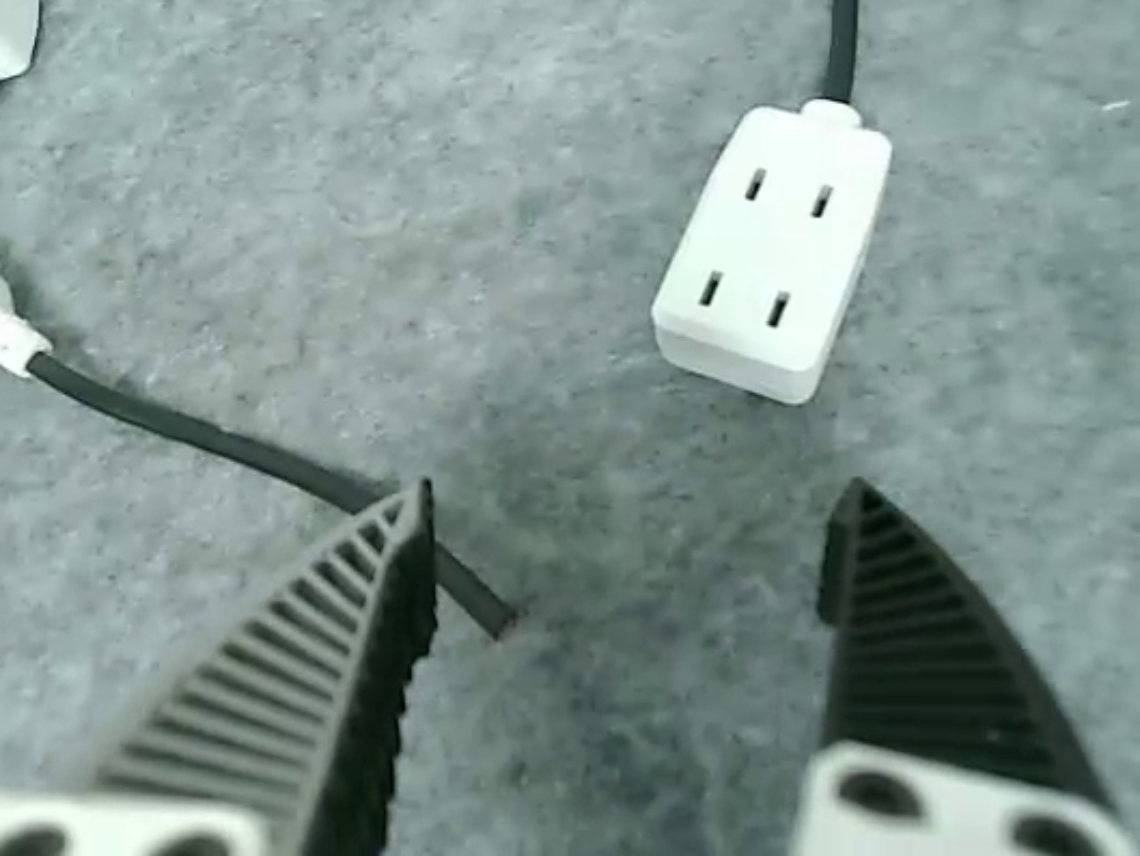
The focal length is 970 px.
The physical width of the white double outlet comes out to 1.1 inches.
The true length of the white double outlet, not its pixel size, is 2.0 inches.
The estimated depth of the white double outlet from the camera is 5.9 inches.
